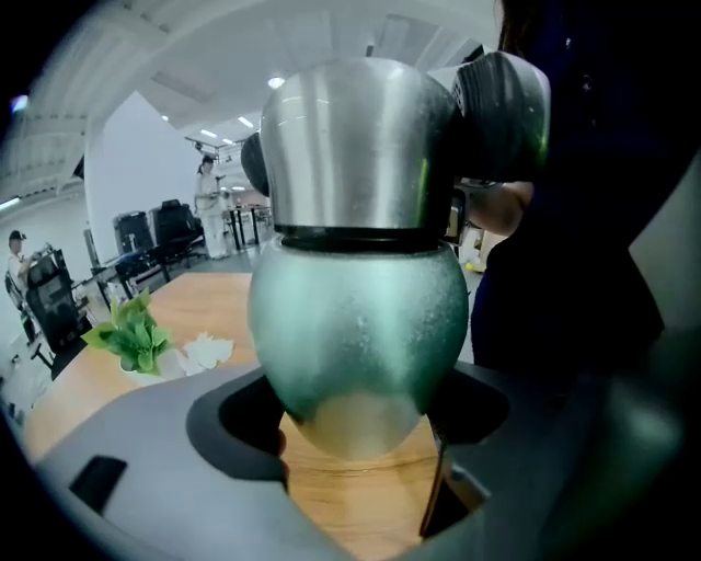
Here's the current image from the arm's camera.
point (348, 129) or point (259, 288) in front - Point (348, 129).
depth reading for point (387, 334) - 4.4 centimeters.
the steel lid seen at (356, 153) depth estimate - 3.4 centimeters.
